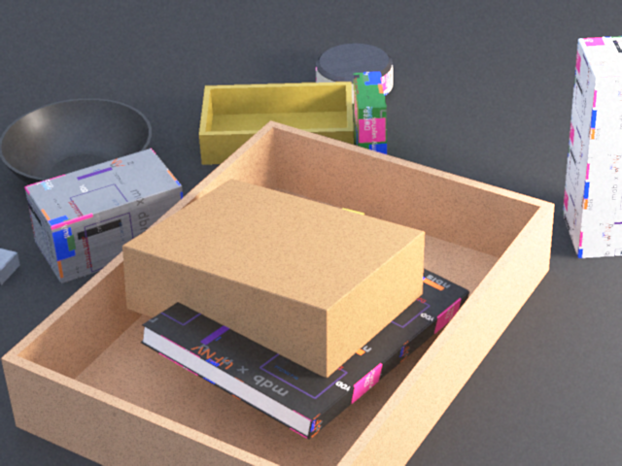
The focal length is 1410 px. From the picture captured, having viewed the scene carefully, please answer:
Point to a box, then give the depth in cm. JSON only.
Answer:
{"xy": [99, 211], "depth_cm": 128.7}

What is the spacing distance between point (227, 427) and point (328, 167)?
12.78 inches

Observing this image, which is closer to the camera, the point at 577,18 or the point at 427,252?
the point at 427,252

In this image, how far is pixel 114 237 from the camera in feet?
4.297

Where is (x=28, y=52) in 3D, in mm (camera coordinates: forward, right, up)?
(1668, -335, 214)

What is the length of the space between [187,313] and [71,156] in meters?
0.398

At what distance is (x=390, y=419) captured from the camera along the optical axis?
1052mm

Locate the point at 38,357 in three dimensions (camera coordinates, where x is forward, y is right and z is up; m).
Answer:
(1.144, -0.222, -0.102)

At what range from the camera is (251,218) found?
1.201m

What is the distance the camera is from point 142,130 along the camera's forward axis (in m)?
1.455

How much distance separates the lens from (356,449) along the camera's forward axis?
40.17 inches

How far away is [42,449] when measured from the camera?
44.75 inches

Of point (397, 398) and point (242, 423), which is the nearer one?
point (397, 398)

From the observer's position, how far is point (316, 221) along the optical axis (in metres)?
1.196

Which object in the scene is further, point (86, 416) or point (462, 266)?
point (462, 266)

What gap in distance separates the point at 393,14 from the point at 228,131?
36.5 centimetres

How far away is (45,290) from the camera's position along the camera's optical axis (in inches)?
51.28

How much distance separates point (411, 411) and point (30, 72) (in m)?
0.750
